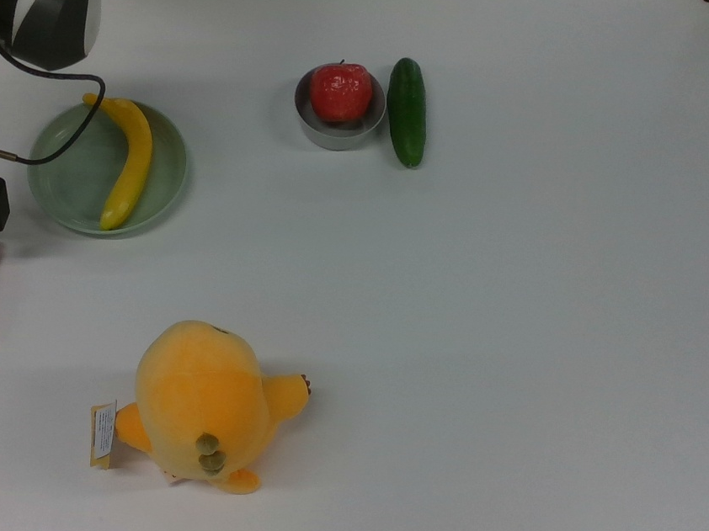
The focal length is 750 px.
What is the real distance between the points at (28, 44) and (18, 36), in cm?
1.0
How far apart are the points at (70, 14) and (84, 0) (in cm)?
2.0
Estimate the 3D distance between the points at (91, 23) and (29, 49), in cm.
5.9
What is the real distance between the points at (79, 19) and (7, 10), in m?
0.059
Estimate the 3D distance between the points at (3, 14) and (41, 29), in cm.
3.3
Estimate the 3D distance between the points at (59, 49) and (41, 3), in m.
0.040
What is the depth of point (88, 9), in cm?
65.8
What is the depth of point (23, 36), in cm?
65.1
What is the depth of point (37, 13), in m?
0.639
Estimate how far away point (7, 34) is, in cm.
65.2
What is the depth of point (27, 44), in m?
0.656
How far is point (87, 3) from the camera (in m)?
0.656
